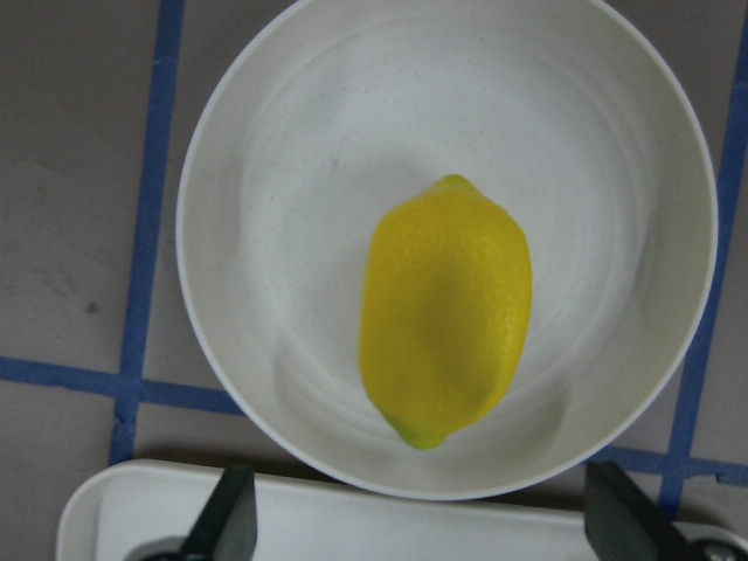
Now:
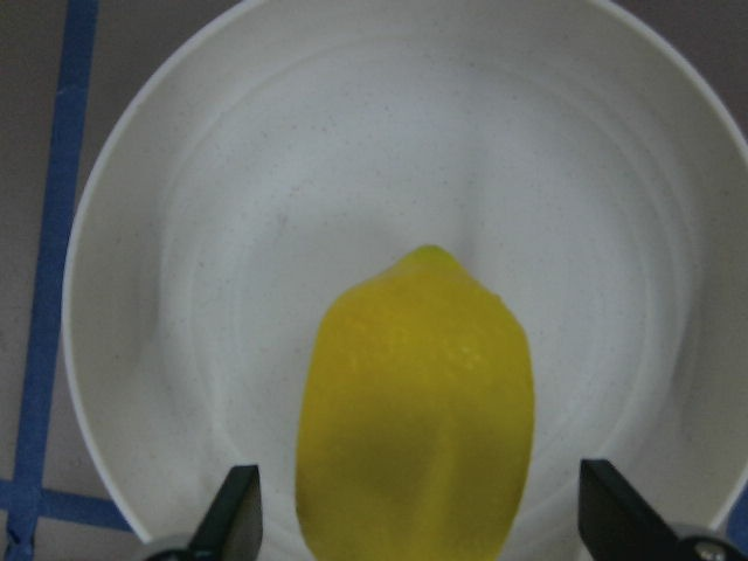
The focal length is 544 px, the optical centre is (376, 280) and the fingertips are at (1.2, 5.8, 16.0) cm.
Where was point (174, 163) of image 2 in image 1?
[254, 117]
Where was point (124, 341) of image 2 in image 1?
[216, 256]
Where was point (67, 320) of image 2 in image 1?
[180, 235]
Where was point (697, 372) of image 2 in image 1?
[652, 275]
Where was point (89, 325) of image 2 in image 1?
[194, 241]
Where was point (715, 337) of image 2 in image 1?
[666, 247]
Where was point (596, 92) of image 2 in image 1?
[576, 60]
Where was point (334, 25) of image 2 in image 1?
[378, 9]
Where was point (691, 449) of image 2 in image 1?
[648, 333]
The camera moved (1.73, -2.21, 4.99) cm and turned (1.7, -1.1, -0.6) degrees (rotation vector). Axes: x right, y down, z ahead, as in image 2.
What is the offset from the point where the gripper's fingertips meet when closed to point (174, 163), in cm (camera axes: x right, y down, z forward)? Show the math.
In image 1: (254, 117)
Lens distortion: small
Corrected for the turn = (254, 117) rotated by (-1.7, 1.1, 0.6) degrees = (268, 134)
Disparity in x = 268 - 174 = 94 px
Pixels from centre = 268 - 376 = -108 px
Depth = (focal length * move right - pixels from centre * move ahead) / disparity = (544 * 1.73 - (-108) * 4.99) / 94 = (941.12 - (-538.92)) / 94 = 1480.04 / 94 = 15.7 cm
Right of the camera = (x - centre x) * depth / focal length = (174 - 376) * 15.7 / 544 = -5.8 cm
Down from the camera = (y - centre y) * depth / focal length = (163 - 280) * 15.7 / 544 = -3.4 cm
Offset = (right, down, depth) - fingertips = (-5.8, -3.4, 15.7) - (1.2, 5.8, 16.0) = (-7.0, -9.2, -0.3) cm
Between the fingers? no
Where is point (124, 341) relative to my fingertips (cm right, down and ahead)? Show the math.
In image 1: (216, 256)
Lens distortion: small
Corrected for the turn = (216, 256) rotated by (-1.7, 1.1, 0.6) degrees = (228, 271)
Disparity in x = 228 - 124 = 104 px
Pixels from centre = 228 - 376 = -148 px
Depth = (focal length * move right - pixels from centre * move ahead) / disparity = (544 * 1.73 - (-148) * 4.99) / 104 = (941.12 - (-738.52)) / 104 = 1679.64 / 104 = 16.2 cm
Right of the camera = (x - centre x) * depth / focal length = (124 - 376) * 16.2 / 544 = -7.5 cm
Down from the camera = (y - centre y) * depth / focal length = (341 - 280) * 16.2 / 544 = 1.8 cm
Offset = (right, down, depth) - fingertips = (-7.5, 1.8, 16.2) - (1.2, 5.8, 16.0) = (-8.7, -4.0, 0.2) cm
Between the fingers? no
